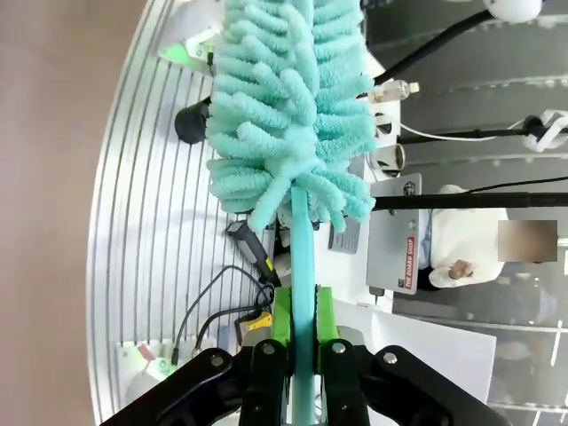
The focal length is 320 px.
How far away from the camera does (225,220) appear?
0.737m

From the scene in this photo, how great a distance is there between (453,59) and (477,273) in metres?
1.735

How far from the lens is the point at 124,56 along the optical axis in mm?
403

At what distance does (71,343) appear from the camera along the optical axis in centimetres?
34.8

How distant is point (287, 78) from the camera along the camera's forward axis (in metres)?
0.147

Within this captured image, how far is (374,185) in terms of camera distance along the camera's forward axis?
3.404ft

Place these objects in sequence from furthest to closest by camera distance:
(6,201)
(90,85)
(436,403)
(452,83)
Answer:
(452,83), (90,85), (6,201), (436,403)

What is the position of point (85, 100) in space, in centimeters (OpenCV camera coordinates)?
(-27.5, -16.2, 36.6)

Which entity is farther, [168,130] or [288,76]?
[168,130]

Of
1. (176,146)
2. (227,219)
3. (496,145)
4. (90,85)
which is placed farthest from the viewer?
(496,145)

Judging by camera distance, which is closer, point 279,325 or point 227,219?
point 279,325

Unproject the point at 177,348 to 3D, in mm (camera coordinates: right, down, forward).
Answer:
(-212, 257, 576)

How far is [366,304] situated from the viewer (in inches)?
38.29

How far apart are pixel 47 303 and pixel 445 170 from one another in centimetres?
245.1

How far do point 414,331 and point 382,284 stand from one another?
413mm

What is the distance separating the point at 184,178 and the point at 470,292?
2.186 meters

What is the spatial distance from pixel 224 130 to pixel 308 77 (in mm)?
53

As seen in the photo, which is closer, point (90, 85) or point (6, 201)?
point (6, 201)

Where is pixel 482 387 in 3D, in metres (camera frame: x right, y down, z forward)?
(0.375, 0.321, 0.468)

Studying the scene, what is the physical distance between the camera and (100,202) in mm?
522

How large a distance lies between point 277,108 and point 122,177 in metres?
0.494

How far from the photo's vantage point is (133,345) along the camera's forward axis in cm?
54.6

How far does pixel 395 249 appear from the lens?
0.921 m
